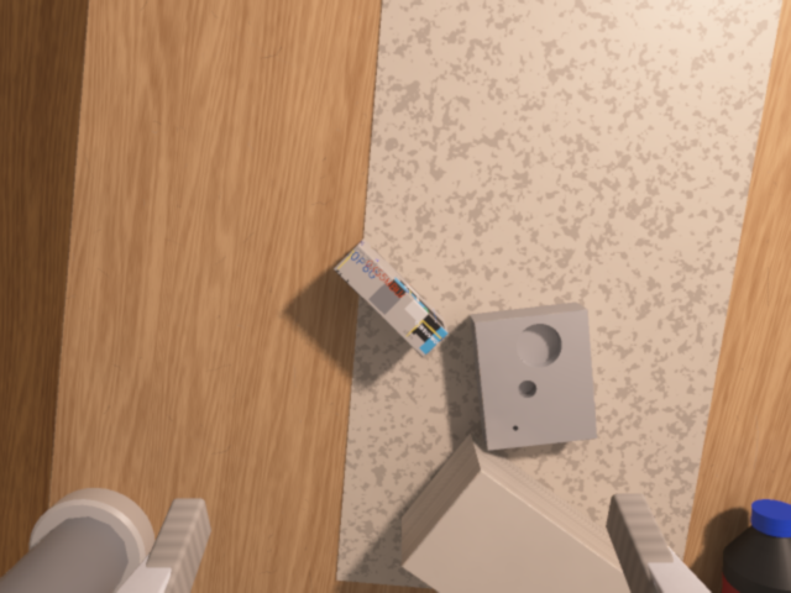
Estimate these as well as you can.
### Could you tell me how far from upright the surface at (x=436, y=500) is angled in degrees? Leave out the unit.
0

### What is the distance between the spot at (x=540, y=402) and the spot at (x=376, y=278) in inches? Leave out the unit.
5.8

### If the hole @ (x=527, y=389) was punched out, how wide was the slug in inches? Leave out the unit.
0.5

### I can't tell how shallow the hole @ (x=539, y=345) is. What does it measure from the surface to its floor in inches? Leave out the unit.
0.4

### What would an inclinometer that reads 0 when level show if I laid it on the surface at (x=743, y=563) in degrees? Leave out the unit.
76

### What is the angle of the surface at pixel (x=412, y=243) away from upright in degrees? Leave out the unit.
90

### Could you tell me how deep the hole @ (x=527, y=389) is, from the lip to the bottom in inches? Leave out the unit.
0.5

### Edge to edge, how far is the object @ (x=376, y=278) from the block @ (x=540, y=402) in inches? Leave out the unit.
0.8

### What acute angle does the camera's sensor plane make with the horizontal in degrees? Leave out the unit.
9

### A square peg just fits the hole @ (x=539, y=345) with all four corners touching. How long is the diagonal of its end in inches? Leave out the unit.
1.2

